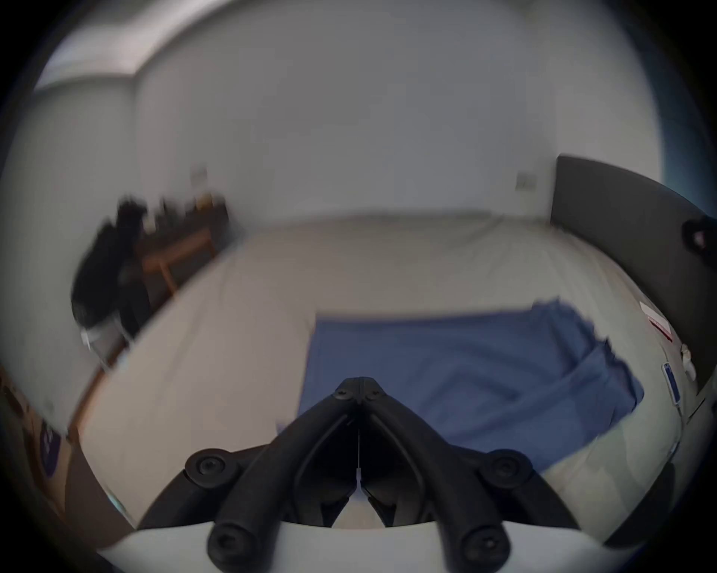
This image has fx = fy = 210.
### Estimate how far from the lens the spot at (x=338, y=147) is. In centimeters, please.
100.7 cm

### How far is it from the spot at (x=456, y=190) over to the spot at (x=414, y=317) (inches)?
40.1 in

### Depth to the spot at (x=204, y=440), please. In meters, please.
0.227 m

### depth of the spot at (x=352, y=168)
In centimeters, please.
107.0 cm

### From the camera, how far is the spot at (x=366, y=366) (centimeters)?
35.1 cm

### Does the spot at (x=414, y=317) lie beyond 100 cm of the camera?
no

